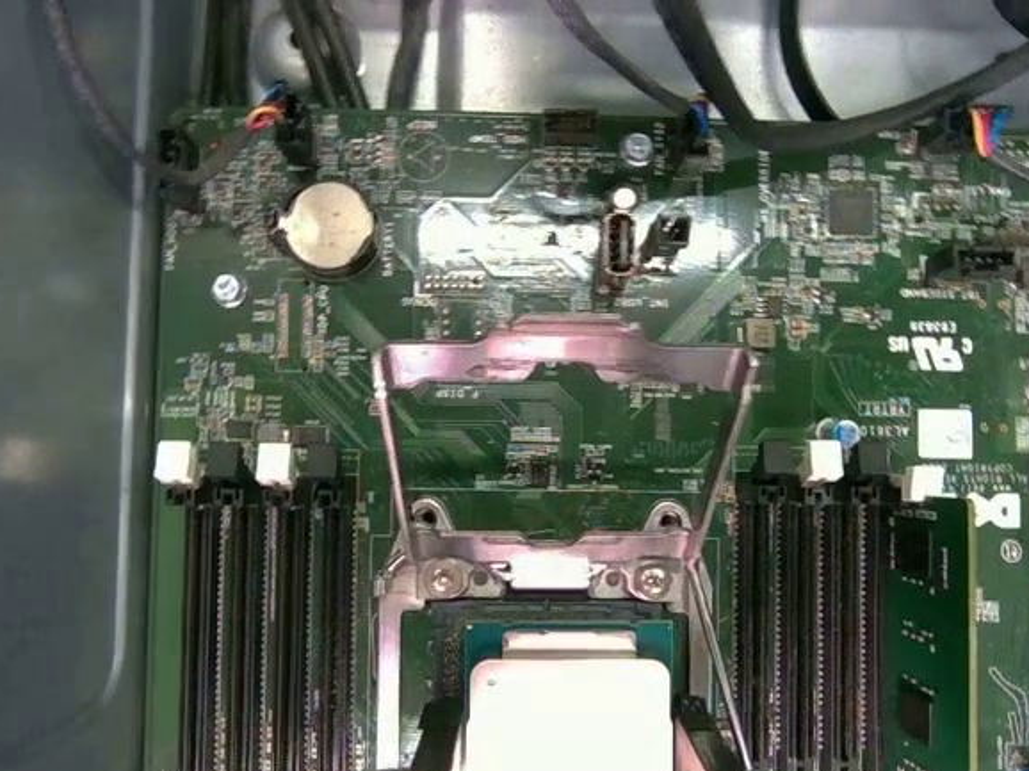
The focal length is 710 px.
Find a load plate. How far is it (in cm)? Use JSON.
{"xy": [563, 355], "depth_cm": 11.0}
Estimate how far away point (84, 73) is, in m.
0.127
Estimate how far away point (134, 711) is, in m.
0.155
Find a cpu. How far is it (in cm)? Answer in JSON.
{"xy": [567, 748], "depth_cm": 14.3}
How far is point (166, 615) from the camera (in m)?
0.157
